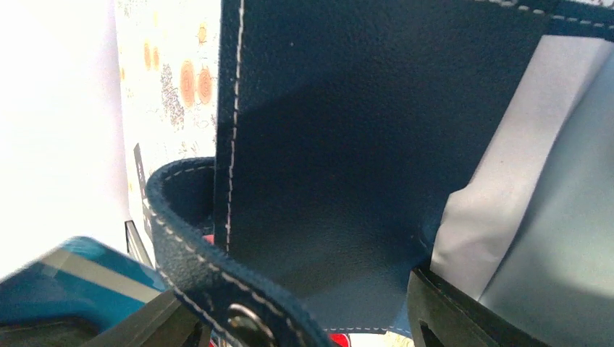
Question: Do you have the open navy card holder in sight?
Answer: yes

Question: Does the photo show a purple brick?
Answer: no

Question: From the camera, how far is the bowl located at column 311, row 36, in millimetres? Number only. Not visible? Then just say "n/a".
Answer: n/a

Question: Give me the range from the camera to the surface at column 432, row 61. Use millimetres. Number only.
Answer: 66

Question: What is the distance between the camera and the surface at column 109, row 277, in millimetres? Number only.
Answer: 103

Question: Point to the snap strap, then give the depth in millimetres. Not visible? Then just say "n/a".
Answer: column 240, row 315, 53 mm

